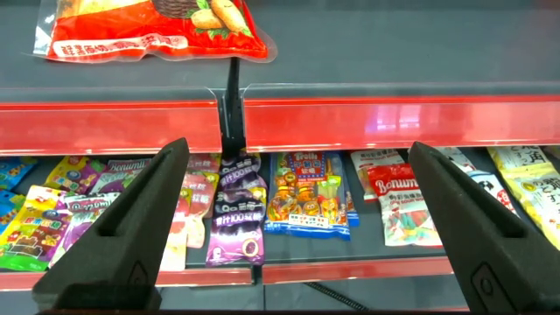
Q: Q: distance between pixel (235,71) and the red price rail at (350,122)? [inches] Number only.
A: 3.9
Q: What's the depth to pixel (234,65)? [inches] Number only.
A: 9.2
